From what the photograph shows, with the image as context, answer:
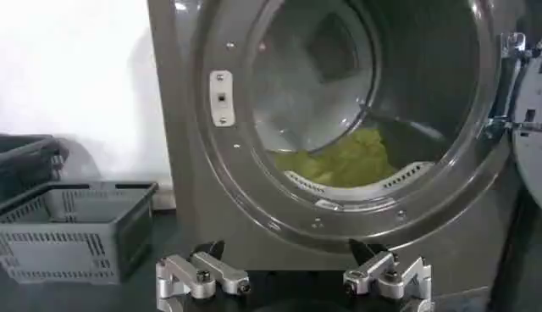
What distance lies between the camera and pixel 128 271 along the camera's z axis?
587mm

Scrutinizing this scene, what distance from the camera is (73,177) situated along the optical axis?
774 millimetres

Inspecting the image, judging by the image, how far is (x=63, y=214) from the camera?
2.396ft

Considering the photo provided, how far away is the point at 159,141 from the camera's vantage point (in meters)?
0.74

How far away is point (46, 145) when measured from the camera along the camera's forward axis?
710 mm

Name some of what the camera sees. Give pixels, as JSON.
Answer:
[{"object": "clothes", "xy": [344, 160]}]

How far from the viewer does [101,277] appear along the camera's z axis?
56.8 centimetres

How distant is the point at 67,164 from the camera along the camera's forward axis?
0.76 m
